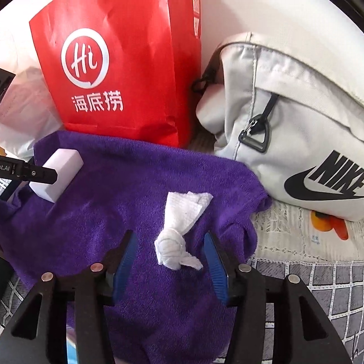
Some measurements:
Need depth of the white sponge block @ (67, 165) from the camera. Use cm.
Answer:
19.9 cm
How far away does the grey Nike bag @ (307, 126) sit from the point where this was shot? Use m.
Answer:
0.127 m
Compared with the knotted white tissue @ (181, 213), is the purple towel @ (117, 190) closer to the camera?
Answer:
no
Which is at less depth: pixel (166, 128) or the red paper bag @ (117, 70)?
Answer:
the red paper bag @ (117, 70)
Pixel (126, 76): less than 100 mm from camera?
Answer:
no
